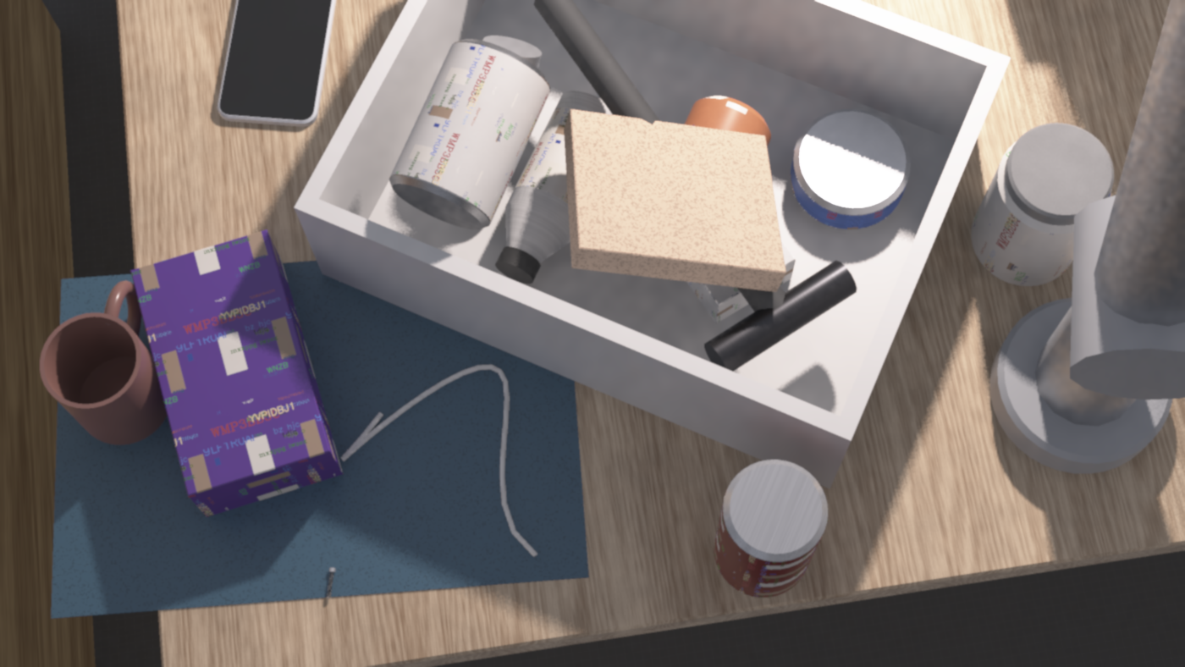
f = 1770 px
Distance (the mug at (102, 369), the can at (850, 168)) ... 2 ft.
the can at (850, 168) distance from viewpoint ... 4 ft.
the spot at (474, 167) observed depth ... 4 ft.
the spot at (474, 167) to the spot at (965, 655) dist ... 3 ft.
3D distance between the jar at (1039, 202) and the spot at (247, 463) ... 2 ft.
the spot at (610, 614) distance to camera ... 4 ft.
